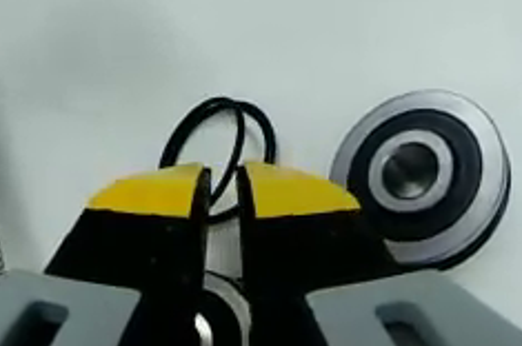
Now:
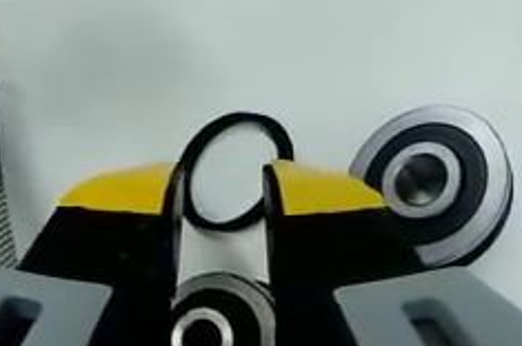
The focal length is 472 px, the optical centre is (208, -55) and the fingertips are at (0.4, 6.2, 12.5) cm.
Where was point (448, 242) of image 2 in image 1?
[442, 237]
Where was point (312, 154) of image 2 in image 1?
[292, 144]
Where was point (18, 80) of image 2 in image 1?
out of view
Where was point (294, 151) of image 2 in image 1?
[275, 141]
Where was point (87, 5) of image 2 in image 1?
out of view
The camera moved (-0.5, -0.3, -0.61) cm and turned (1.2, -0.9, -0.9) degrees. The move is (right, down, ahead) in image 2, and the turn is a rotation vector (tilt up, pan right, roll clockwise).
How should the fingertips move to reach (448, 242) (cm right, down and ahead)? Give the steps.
Same point in image 1: (442, 237)
Lens distortion: too large to triangulate
Depth ≈ 8.1 cm
Right of the camera ≈ 5.4 cm
Down from the camera ≈ 6.7 cm
Offset = (right, down, depth) - fingertips = (5.4, 6.7, 8.1) - (0.4, 6.2, 12.5) = (5.0, 0.5, -4.4) cm
Between the fingers? no
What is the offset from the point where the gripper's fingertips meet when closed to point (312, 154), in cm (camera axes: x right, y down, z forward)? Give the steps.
Same point in image 1: (292, 144)
Lens distortion: too large to triangulate
Depth ≈ 13.8 cm
Right of the camera ≈ 3.3 cm
Down from the camera ≈ 6.7 cm
Offset = (right, down, depth) - fingertips = (3.3, 6.7, 13.8) - (0.4, 6.2, 12.5) = (2.9, 0.5, 1.3) cm
Between the fingers? maybe
